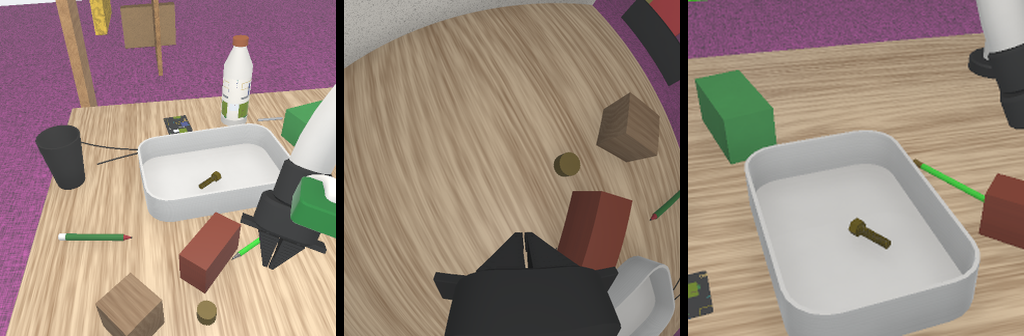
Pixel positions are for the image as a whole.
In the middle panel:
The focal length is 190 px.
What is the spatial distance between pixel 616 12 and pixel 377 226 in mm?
2274

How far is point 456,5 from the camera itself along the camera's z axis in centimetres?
18.3

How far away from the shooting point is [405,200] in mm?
164

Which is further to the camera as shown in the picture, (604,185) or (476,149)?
(604,185)

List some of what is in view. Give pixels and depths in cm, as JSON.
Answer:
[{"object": "cap", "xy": [567, 164], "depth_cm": 18.0}, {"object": "block", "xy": [594, 229], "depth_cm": 13.9}, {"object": "pen", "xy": [667, 204], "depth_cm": 21.2}]

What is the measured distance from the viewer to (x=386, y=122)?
0.17 metres

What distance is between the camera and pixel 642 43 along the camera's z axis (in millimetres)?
1195

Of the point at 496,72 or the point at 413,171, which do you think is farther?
the point at 496,72

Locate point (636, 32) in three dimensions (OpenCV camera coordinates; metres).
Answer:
(1.180, -1.289, 1.172)

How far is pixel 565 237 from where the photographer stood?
0.582 ft

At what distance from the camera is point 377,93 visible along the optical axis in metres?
0.17

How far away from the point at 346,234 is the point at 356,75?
7.83 inches

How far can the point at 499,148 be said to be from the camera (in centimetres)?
18.6

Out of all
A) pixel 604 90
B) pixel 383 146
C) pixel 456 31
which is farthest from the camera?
pixel 604 90

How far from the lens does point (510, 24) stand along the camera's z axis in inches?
8.22

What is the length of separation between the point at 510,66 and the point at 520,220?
0.17m

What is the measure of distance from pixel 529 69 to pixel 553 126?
78mm

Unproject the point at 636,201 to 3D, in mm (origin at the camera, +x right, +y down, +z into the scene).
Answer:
(168, 46, 211)
